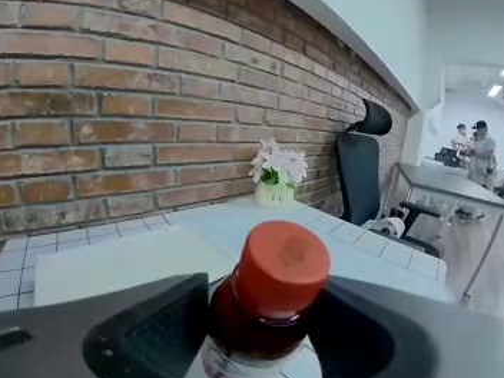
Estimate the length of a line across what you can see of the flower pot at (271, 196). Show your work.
Physical span ≈ 11.6 cm
Edges: (255, 194), (292, 194)
Span in the image = 292 - 255 = 37 px
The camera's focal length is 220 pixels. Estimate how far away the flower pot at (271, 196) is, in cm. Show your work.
Distance = focal length · physical span / span in the image = 220 · 11.6 / 37 = 69.0 cm
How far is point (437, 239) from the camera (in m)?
2.026
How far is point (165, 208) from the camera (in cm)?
56.0
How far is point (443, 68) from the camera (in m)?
1.926
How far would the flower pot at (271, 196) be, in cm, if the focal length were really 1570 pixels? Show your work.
Distance = focal length · physical span / span in the image = 1570 · 11.6 / 37 = 492.2 cm
